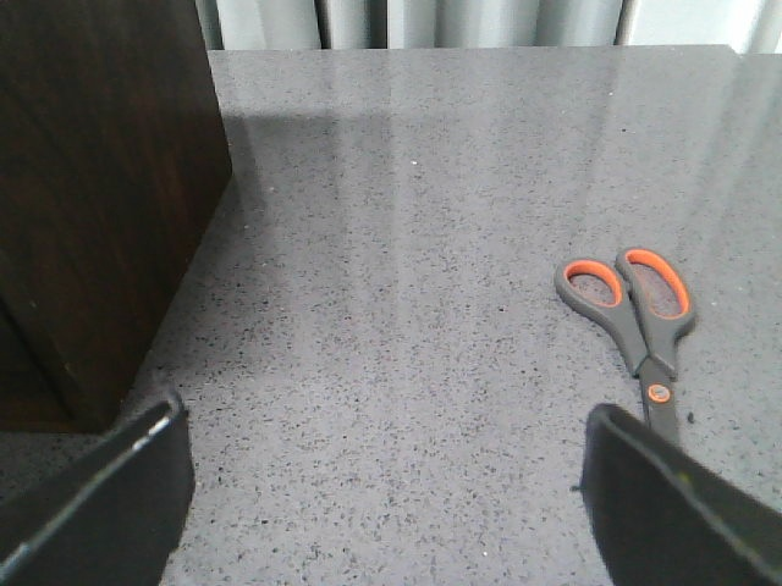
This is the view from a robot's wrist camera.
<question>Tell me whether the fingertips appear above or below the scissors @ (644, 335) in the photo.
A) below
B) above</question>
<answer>A</answer>
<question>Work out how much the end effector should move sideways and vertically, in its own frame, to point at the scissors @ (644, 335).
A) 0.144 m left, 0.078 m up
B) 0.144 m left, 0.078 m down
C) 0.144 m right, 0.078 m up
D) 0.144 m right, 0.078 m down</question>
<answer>D</answer>
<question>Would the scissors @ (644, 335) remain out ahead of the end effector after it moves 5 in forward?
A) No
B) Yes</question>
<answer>B</answer>
